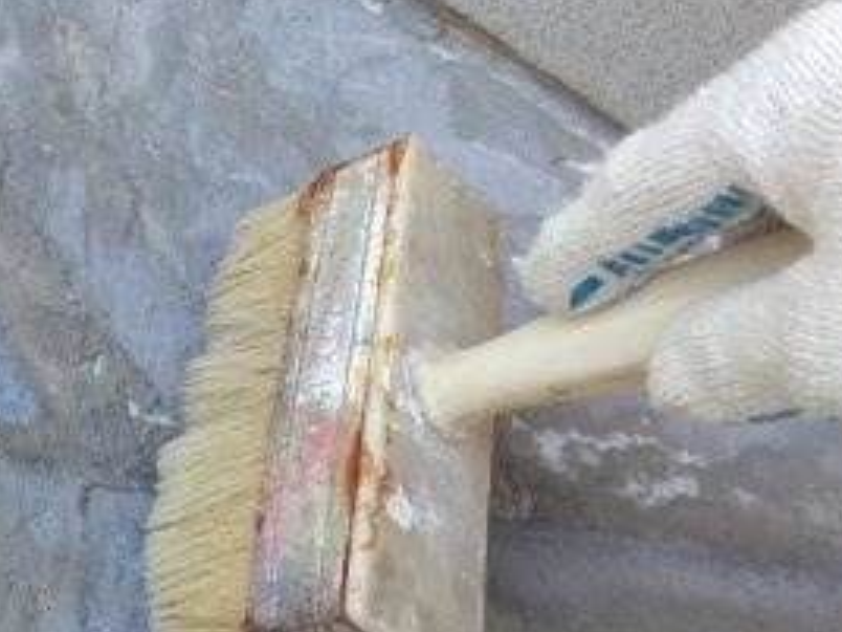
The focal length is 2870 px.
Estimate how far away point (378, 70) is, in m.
0.85
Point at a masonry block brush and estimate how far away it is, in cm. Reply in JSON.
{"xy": [366, 441], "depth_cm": 68.1}
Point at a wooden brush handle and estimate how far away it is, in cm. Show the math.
Position in the image: (589, 341)
Edges: (425, 413), (805, 243)
Span in pixels = √((805 − 425)² + (413 − 243)²) = 416 px
Real span ≈ 9.5 cm
Depth = focal length × real span ÷ span in pixels = 2870 × 9.5 ÷ 416 = 65.5 cm
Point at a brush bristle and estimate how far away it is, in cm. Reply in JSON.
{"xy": [227, 485], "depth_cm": 71.3}
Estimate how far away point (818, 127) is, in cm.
58.2
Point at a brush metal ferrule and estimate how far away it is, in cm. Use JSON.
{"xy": [375, 448], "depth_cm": 67.9}
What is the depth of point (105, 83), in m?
0.84
